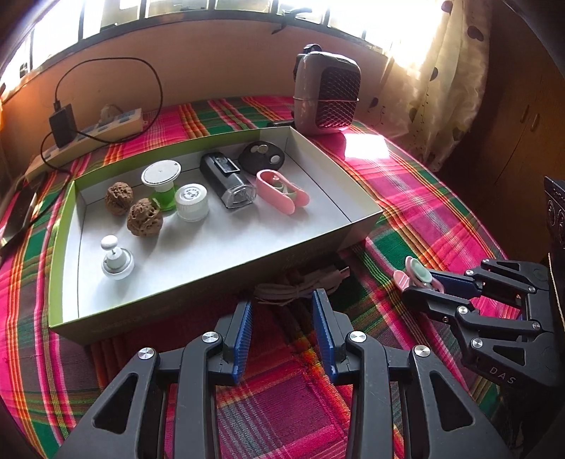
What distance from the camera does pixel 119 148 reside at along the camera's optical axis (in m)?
0.23

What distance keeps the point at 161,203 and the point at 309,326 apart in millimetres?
149

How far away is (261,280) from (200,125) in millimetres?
278

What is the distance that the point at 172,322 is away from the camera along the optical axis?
11.3cm

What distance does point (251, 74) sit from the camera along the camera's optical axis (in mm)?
377

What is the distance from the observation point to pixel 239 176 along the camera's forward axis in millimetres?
173

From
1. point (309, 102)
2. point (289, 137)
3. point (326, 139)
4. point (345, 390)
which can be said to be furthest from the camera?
point (326, 139)

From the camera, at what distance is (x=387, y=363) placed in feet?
0.21

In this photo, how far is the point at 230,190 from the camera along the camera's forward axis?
6.41 inches

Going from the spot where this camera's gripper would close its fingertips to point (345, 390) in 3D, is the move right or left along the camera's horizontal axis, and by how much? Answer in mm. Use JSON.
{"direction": "right", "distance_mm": 38}

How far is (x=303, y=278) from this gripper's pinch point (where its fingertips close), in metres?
0.02

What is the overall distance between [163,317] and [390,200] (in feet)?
0.80

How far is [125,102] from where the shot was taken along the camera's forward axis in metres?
0.29

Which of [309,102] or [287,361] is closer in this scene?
[287,361]

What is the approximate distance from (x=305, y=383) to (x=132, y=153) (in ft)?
1.02

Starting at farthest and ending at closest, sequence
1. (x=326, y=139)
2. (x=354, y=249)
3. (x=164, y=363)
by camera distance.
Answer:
(x=326, y=139)
(x=354, y=249)
(x=164, y=363)

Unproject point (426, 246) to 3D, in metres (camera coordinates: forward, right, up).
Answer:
(0.188, 0.148, -0.007)

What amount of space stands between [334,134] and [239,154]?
0.19m

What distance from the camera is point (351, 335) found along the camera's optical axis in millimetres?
77

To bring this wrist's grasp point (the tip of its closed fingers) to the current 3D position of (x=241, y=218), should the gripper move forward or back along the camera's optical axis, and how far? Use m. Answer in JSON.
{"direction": "forward", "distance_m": 0.042}

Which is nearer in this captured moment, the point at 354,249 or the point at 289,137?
the point at 354,249

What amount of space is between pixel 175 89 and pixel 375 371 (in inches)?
20.10

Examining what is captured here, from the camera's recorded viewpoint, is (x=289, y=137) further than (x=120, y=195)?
Yes

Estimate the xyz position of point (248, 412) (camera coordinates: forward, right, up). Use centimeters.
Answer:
(8.9, -1.8, -9.3)

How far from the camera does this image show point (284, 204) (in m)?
0.18

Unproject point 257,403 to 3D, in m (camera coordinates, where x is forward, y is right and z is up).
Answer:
(0.093, -0.014, -0.089)

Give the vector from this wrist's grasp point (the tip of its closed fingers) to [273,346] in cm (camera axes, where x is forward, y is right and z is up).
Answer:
(-1.5, -0.5, -2.7)
